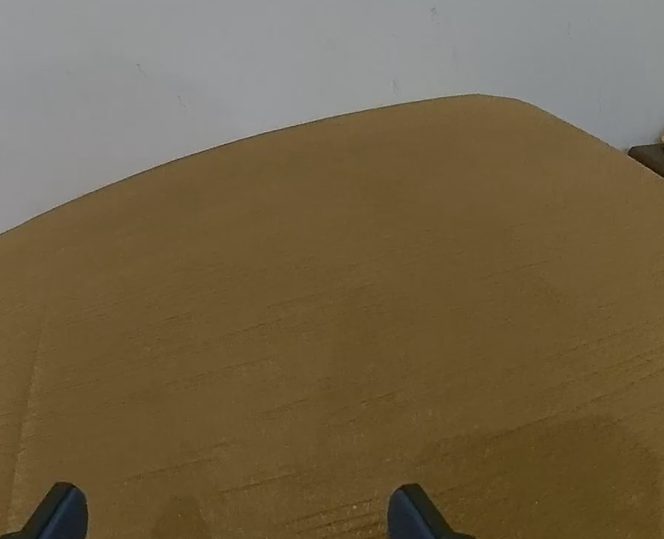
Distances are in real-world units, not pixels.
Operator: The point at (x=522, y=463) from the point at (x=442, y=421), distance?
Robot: 0.033 m
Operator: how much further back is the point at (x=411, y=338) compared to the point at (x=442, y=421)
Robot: 0.034 m
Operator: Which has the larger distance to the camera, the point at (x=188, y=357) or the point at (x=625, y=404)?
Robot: the point at (x=188, y=357)
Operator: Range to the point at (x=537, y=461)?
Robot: 0.132 m
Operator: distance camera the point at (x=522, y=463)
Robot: 0.133 m
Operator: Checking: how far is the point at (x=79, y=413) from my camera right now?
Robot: 0.169 m
